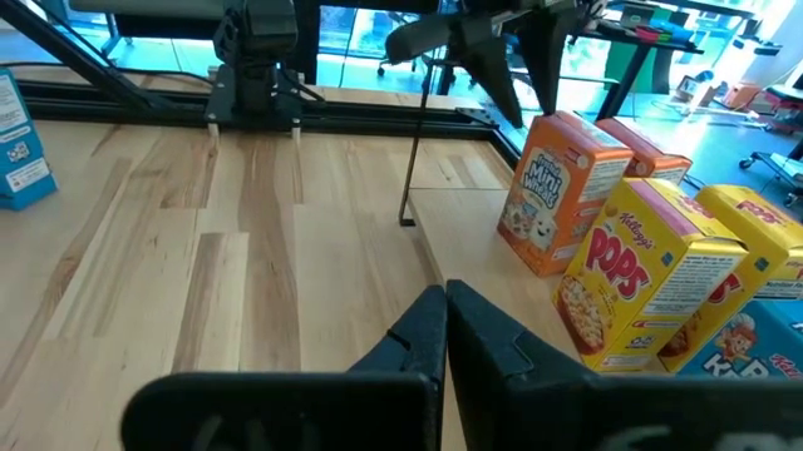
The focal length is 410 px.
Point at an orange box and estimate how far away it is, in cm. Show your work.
Pixel: (656, 164)
Edge pixels: (625, 174), (647, 138)
Size in the image = sqrt((647 - 625)**2 + (174 - 138)**2) = 42 px
Physical size ~ 3.2 cm
Depth = focal length * physical size / size in the image = 410 * 3.2 / 42 = 31.2 cm
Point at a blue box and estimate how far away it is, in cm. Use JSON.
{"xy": [26, 176], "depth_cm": 37.2}
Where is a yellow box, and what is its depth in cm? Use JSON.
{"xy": [765, 277], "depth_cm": 23.9}
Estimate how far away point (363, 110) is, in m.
0.65
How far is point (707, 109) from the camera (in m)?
4.04
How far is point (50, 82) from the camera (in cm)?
54.9
